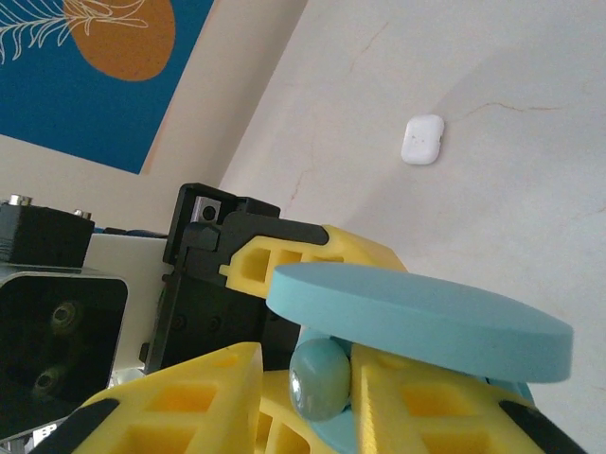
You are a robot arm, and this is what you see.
Which do the jaws come closer to, the lid or the white case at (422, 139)?
The lid sits closer.

Is the earbud less than 24 mm from where the fingers end?
Yes.

